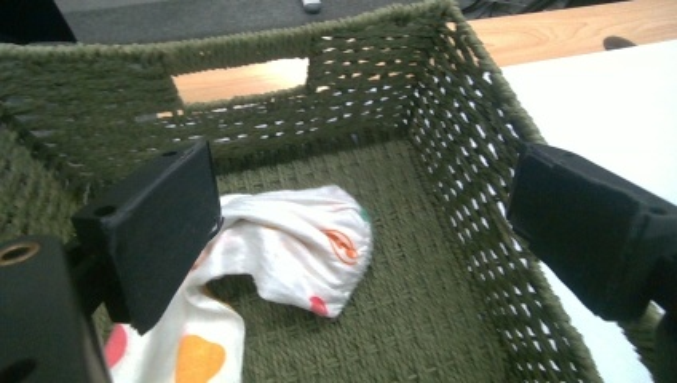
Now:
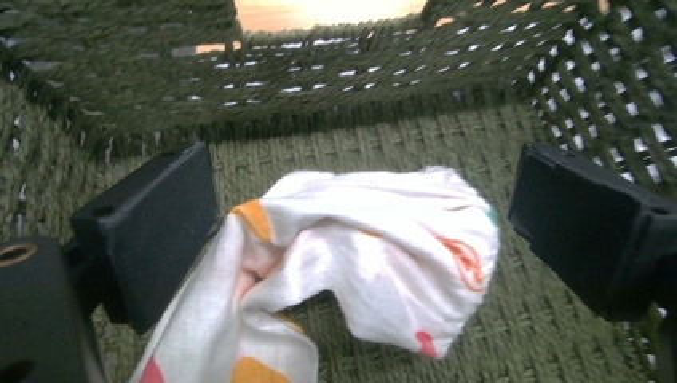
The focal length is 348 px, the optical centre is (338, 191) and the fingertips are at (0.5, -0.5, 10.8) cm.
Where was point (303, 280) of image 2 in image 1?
[224, 261]
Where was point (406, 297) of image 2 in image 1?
[299, 271]
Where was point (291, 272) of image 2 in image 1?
[215, 255]
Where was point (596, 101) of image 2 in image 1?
[436, 134]
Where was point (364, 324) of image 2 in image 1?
[268, 288]
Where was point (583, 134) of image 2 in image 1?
[435, 158]
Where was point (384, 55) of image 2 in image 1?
[284, 112]
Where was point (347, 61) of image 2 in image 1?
[258, 118]
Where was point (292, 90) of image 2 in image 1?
[223, 140]
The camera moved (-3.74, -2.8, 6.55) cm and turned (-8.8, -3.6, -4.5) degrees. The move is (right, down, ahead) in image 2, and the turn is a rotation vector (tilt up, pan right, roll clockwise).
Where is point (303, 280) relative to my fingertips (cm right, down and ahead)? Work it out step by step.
In image 1: (224, 261)
Lens distortion: small
Corrected for the turn = (224, 261) rotated by (8.8, 3.6, 4.5) degrees = (247, 198)
Shift in y = 198 - 280 = -82 px
Pixels from centre = 198 - 191 = 7 px
Depth = (focal length * move down - pixels from centre * move ahead) / shift = (348 * (-2.8) - 7 * 6.55) / (-82) = (-974.4 - 45.85) / (-82) = -1020.25 / (-82) = 12.4 cm
Right of the camera = (x - centre x) * depth / focal length = (303 - 338) * 12.4 / 348 = -1.2 cm
Down from the camera = (y - centre y) * depth / focal length = (280 - 191) * 12.4 / 348 = 3.2 cm
Offset = (right, down, depth) - fingertips = (-1.2, 3.2, 12.4) - (0.5, -0.5, 10.8) = (-1.7, 3.7, 1.6) cm
Is that point where the fingertips would close? no
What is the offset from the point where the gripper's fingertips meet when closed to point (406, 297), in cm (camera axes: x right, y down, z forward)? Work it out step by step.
In image 1: (299, 271)
Lens distortion: small
Corrected for the turn = (299, 271) rotated by (8.8, 3.6, 4.5) degrees = (318, 214)
Shift in x = 318 - 406 = -88 px
Pixels from centre = 318 - 338 = -20 px
Depth = (focal length * move right - pixels from centre * move ahead) / shift = (348 * (-3.74) - (-20) * 6.55) / (-88) = (-1301.52 - (-131)) / (-88) = -1170.52 / (-88) = 13.3 cm
Right of the camera = (x - centre x) * depth / focal length = (406 - 338) * 13.3 / 348 = 2.6 cm
Down from the camera = (y - centre y) * depth / focal length = (297 - 191) * 13.3 / 348 = 4.1 cm
Offset = (right, down, depth) - fingertips = (2.6, 4.1, 13.3) - (0.5, -0.5, 10.8) = (2.1, 4.6, 2.5) cm
Is that point where the fingertips would close? no
